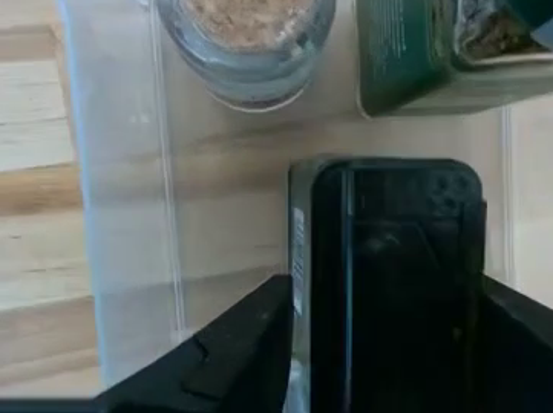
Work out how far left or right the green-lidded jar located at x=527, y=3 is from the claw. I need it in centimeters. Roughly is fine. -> right by 2 cm
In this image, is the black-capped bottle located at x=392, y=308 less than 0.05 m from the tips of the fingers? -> yep
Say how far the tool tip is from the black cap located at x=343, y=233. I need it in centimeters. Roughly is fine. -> 3 cm
